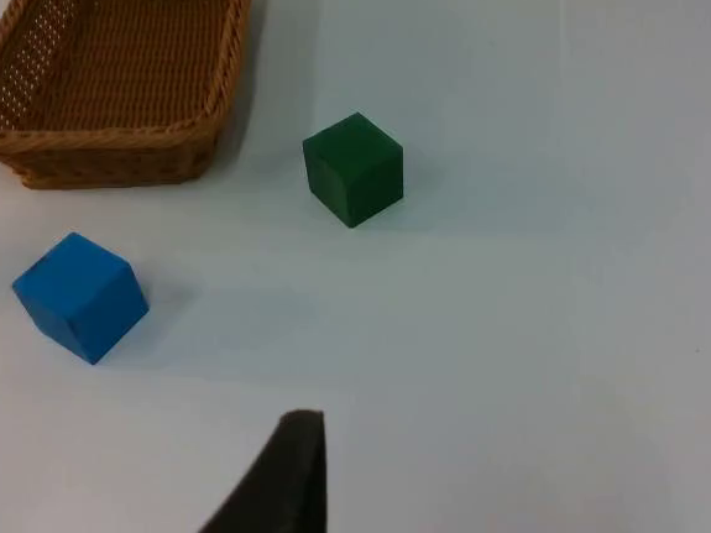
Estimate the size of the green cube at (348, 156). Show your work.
True span ≈ 6.5 cm
Edges: (331, 127), (380, 209)
Apparent span = √((380 - 331)² + (209 - 127)²) = 96 px
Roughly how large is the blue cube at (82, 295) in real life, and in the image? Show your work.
True span ≈ 6.7 cm
Edges: (43, 256), (123, 336)
Apparent span = √((123 - 43)² + (336 - 256)²) = 113 px
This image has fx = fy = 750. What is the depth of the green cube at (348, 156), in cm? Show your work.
Distance = focal length × true span / apparent span = 750 × 6.5 / 96 = 50.8 cm
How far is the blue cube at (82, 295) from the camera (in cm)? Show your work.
Distance = focal length × true span / apparent span = 750 × 6.7 / 113 = 44.5 cm
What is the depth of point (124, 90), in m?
0.62
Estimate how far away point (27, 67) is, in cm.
59.9
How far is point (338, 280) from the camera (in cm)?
49.4
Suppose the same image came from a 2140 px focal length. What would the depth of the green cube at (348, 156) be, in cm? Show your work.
Distance = focal length × true span / apparent span = 2140 × 6.5 / 96 = 144.9 cm
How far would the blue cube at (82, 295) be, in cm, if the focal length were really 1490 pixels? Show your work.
Distance = focal length × true span / apparent span = 1490 × 6.7 / 113 = 88.3 cm
